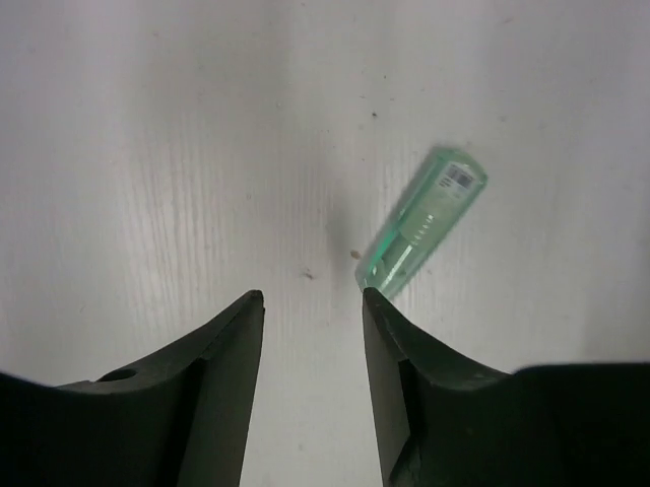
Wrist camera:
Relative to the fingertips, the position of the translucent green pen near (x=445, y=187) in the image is higher.
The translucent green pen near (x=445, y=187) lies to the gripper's right.
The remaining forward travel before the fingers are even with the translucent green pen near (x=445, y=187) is 6.1 cm.
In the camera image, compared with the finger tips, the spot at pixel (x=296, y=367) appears lower.
